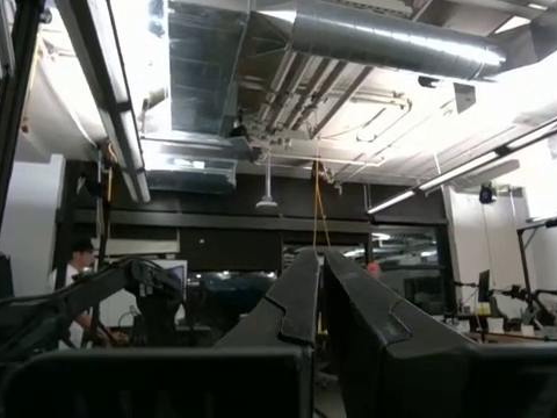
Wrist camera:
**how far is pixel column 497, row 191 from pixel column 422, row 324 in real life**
228.7 in

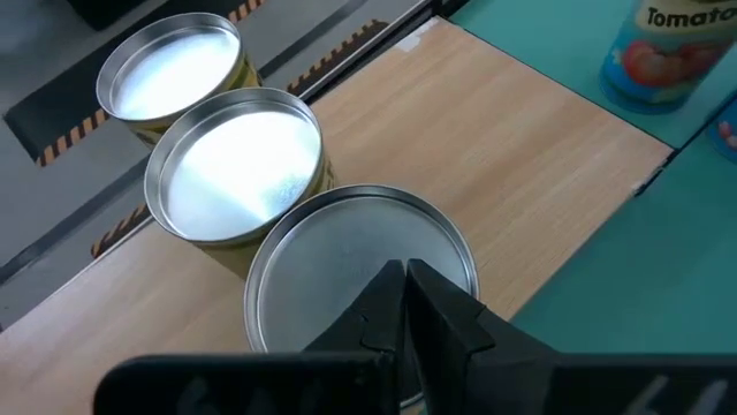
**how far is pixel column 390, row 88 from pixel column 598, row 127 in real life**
5.4 in

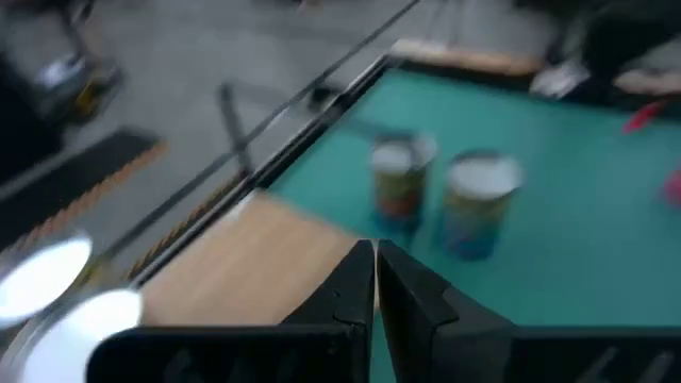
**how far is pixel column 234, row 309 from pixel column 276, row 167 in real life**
9.0 in

